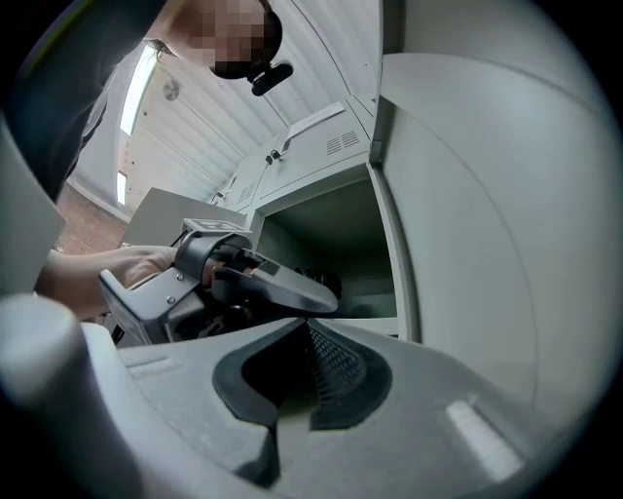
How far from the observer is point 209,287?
0.11 m

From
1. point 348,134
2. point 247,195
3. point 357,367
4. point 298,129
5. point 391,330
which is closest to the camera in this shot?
point 357,367

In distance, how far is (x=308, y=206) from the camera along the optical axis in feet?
0.96

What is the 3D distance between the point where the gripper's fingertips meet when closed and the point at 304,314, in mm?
6

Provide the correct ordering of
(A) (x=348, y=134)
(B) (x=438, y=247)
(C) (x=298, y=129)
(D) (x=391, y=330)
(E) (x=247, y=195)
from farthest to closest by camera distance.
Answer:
1. (C) (x=298, y=129)
2. (E) (x=247, y=195)
3. (A) (x=348, y=134)
4. (D) (x=391, y=330)
5. (B) (x=438, y=247)

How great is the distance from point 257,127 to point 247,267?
1883 millimetres

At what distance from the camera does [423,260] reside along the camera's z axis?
100 millimetres

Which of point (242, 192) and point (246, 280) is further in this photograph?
point (242, 192)

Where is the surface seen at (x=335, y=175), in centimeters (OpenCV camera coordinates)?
(4.0, -11.6, 22.4)

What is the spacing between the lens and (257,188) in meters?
0.36

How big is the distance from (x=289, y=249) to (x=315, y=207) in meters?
0.16

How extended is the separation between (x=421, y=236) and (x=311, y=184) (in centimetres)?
19.4

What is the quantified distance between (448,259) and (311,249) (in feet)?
1.43

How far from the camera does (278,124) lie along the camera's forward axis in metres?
1.31

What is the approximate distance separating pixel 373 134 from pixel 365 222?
0.23 m

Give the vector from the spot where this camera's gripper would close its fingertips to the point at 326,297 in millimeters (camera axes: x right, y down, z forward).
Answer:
(20, -11, 12)

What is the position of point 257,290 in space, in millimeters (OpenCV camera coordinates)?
(-41, 34, 107)

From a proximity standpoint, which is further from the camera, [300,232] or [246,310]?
[300,232]

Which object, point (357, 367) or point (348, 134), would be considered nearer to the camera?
point (357, 367)

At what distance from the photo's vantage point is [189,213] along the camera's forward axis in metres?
0.26

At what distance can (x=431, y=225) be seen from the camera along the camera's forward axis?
8.9 cm

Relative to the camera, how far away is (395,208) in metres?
0.15

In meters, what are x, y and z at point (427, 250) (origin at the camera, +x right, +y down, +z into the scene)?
(0.089, 0.003, 0.095)

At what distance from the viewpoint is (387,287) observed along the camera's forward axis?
18.01 inches

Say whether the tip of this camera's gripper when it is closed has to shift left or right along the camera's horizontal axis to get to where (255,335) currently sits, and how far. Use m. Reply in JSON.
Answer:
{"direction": "left", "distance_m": 0.023}

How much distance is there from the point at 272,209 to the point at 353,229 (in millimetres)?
217

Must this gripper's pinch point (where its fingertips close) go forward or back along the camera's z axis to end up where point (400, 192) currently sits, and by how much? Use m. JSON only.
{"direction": "forward", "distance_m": 0.030}
